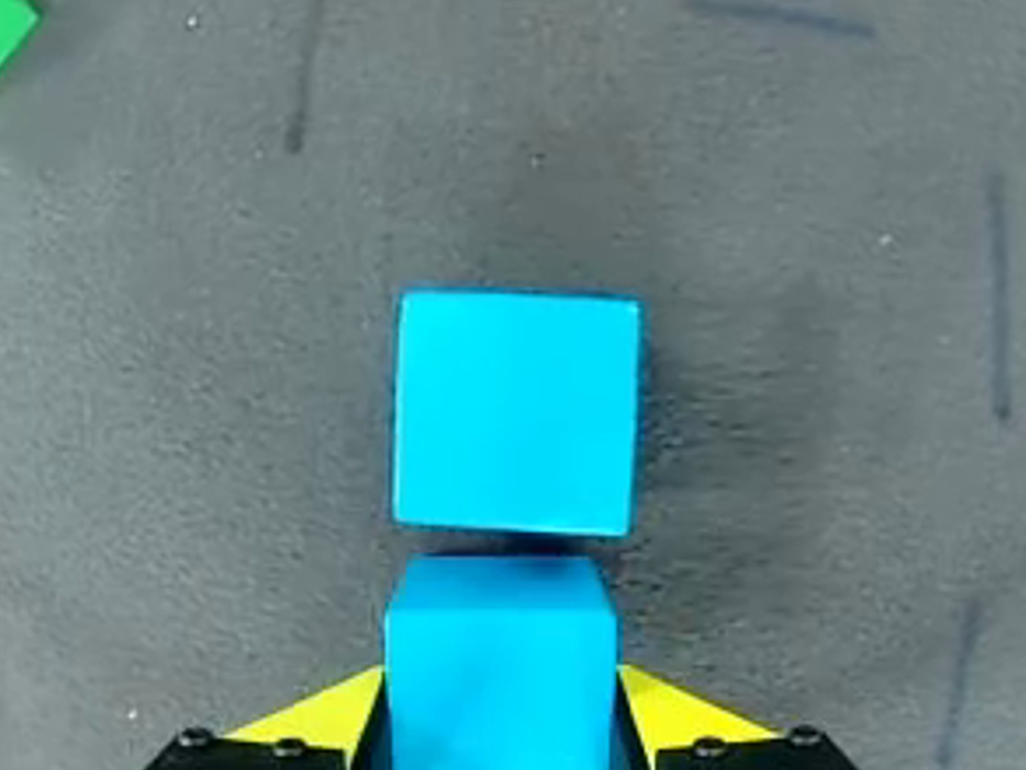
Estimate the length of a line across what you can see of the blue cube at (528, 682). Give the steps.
Physical span ≈ 2.9 cm
Endpoints: (386, 682), (618, 682)
Span in the image = 618 − 386 = 232 px
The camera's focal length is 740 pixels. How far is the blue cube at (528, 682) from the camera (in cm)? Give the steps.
Distance = focal length × physical span / span in the image = 740 × 2.9 / 232 = 9.2 cm
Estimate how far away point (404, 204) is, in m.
0.120
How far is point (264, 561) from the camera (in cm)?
12.3
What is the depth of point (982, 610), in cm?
11.7
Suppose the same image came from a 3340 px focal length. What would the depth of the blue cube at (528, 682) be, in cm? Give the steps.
Distance = focal length × physical span / span in the image = 3340 × 2.9 / 232 = 41.8 cm
